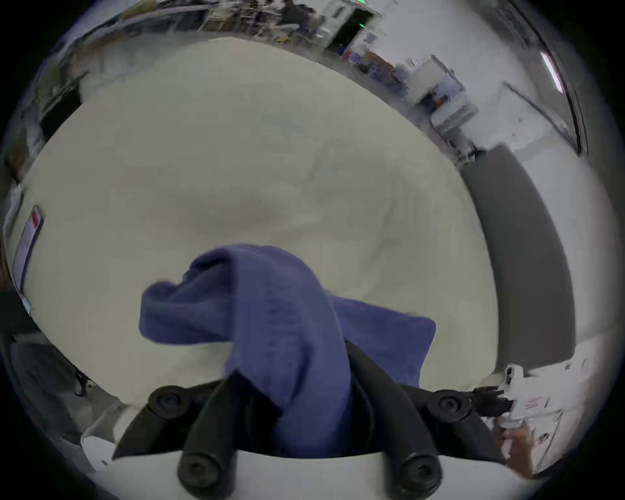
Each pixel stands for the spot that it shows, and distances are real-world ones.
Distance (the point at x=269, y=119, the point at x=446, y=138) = 7.44 m
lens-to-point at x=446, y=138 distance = 4.66 m
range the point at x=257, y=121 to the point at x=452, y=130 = 7.26 m
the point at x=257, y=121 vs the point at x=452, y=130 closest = the point at x=257, y=121
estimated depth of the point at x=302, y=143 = 0.41 m
